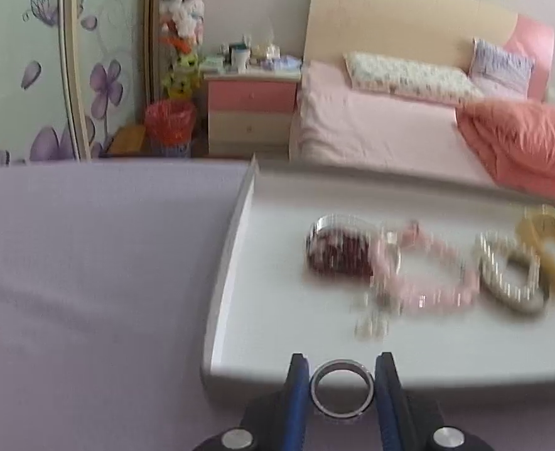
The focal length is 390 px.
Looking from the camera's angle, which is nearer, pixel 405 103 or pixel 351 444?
pixel 351 444

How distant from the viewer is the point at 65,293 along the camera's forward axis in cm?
23.4

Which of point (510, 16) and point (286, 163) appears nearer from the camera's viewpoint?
point (286, 163)

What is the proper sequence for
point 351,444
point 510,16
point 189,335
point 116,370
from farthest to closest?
point 510,16
point 189,335
point 116,370
point 351,444

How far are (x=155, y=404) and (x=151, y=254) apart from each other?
11.9cm

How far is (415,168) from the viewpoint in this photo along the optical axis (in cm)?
108.7

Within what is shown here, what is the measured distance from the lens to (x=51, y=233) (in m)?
0.286

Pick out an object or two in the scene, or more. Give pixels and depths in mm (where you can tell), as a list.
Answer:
- yellow bangle (554, 249)
- nightstand (250, 104): 1848 mm
- white tray (244, 365)
- pink bead bracelet (425, 271)
- lilac tablecloth (31, 315): 218 mm
- silver ring (343, 388)

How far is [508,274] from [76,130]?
5.070 feet

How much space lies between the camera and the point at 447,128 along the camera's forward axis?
4.614ft

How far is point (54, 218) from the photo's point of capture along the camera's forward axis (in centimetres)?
30.4

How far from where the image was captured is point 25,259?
26.1 centimetres

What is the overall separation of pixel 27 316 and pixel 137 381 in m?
0.102

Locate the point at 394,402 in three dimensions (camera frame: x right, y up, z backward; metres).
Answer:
(0.028, -0.043, -0.084)

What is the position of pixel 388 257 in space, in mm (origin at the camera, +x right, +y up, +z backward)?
(80, -22, -269)

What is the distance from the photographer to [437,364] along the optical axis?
0.198 metres

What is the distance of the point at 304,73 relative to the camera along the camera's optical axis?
180.6 cm

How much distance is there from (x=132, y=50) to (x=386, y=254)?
1973mm
